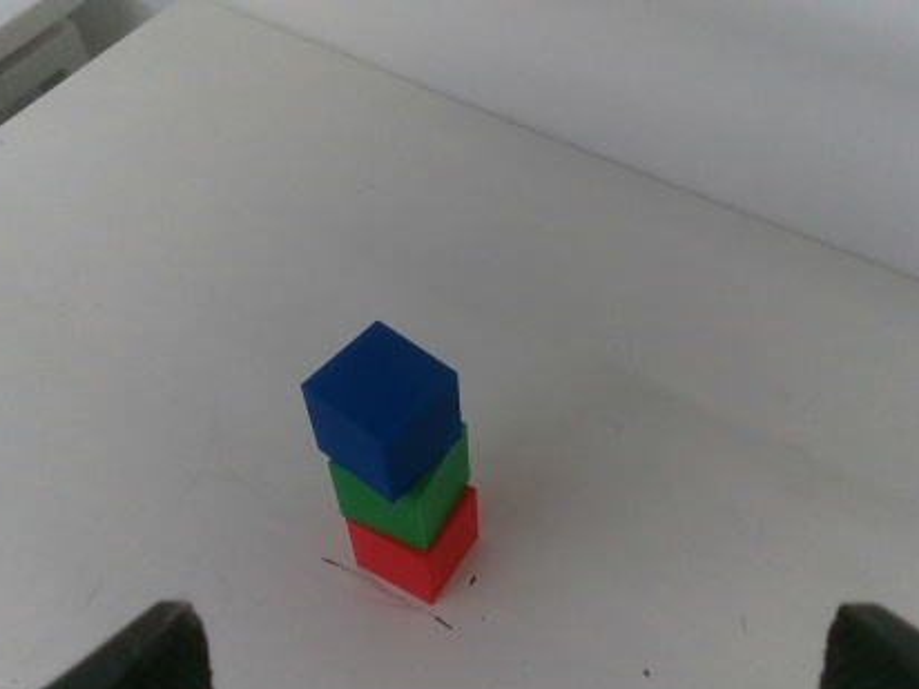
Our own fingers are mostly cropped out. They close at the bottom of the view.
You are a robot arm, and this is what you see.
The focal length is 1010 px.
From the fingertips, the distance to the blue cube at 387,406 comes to 0.318 meters.
